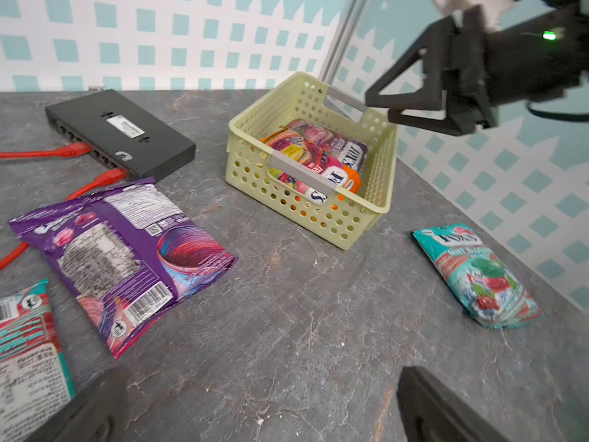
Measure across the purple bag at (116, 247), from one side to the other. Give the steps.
Actual span: about 12.2 cm
Edge pixels: (68, 286), (172, 202)
Apparent span = sqrt((172 - 68)^2 + (286 - 202)^2) = 134 px
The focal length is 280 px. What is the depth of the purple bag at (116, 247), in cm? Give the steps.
Depth = focal length * actual span / apparent span = 280 * 12.2 / 134 = 25.5 cm
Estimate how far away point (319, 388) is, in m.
0.254
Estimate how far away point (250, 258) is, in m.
0.325
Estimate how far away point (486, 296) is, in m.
0.357
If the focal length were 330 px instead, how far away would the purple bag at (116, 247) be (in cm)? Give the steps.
Depth = focal length * actual span / apparent span = 330 * 12.2 / 134 = 30.0 cm
